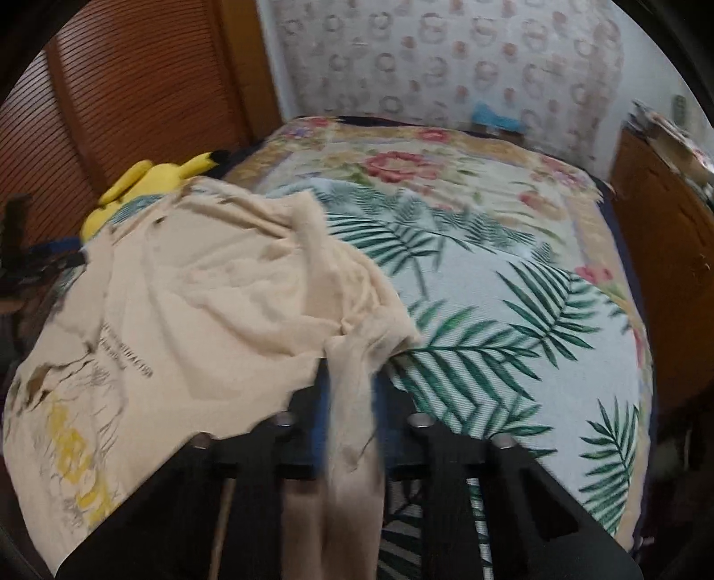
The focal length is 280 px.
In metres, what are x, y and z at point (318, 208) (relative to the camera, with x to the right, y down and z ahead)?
(-0.022, -0.062, 0.186)

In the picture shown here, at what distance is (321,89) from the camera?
1576 mm

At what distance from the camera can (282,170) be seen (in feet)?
2.83

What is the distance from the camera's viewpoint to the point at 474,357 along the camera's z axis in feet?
0.39

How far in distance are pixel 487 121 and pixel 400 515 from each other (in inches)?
70.11

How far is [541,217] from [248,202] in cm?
73.1

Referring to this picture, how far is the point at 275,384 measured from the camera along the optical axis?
12.2cm

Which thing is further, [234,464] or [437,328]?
[437,328]

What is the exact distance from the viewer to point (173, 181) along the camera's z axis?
61.6 centimetres

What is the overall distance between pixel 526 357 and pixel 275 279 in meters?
0.15

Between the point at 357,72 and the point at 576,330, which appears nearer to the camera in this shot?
the point at 576,330

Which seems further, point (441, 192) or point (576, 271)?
point (441, 192)

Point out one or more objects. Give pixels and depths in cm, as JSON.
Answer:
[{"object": "T-shirt", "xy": [223, 286], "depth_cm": 16.6}]

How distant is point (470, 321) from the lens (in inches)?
5.17

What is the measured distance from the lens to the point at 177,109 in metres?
0.70

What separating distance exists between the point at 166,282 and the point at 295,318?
120mm

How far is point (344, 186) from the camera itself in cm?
63.3

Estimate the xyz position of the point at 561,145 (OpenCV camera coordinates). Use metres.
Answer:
(1.319, -0.944, 1.131)
